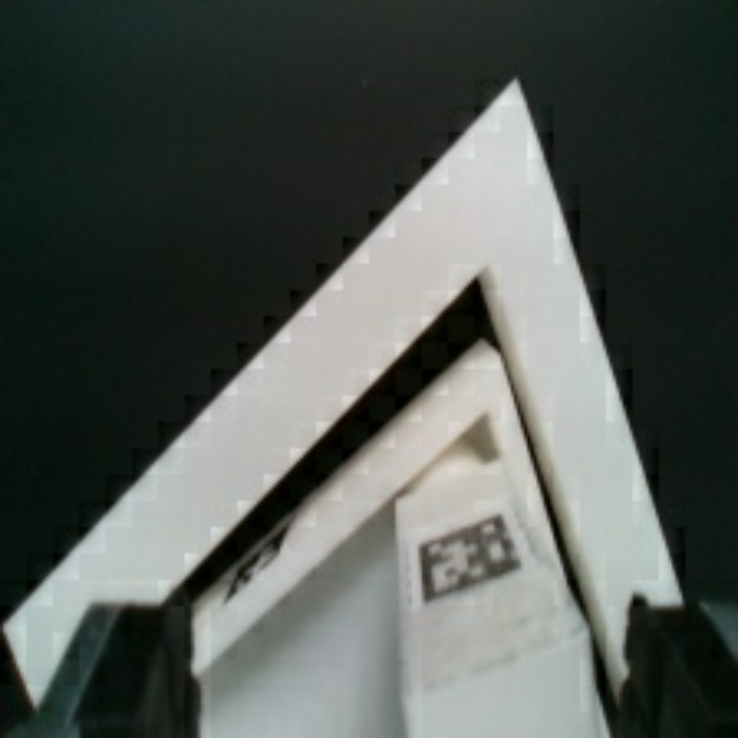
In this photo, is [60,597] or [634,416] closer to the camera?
[60,597]

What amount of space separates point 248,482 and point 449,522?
0.05m

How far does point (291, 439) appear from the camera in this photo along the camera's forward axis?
140mm

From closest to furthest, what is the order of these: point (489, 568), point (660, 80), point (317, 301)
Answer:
point (489, 568)
point (317, 301)
point (660, 80)

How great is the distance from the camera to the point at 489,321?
0.16m

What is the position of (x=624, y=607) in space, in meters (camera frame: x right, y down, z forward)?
(0.067, 0.037, 0.141)

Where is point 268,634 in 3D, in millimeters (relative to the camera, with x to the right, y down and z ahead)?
(-35, 50, 171)

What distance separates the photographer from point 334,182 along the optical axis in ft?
0.54

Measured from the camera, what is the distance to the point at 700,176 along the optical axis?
0.16 meters

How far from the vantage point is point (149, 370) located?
16.9cm

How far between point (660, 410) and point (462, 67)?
0.09 m

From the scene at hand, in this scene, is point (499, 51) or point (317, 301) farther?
point (499, 51)

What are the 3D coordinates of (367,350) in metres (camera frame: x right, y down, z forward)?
(-0.002, -0.002, 0.137)

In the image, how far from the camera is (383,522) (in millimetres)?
167

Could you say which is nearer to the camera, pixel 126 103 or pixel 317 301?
pixel 317 301

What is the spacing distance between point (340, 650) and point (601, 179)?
118 mm

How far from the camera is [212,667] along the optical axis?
0.17 meters

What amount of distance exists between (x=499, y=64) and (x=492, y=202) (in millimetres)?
39

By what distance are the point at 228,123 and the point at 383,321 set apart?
2.59 inches

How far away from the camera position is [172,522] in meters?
0.14

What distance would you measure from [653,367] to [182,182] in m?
0.15

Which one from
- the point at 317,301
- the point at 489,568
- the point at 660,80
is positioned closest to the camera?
the point at 489,568

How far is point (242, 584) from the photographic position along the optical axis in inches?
5.78
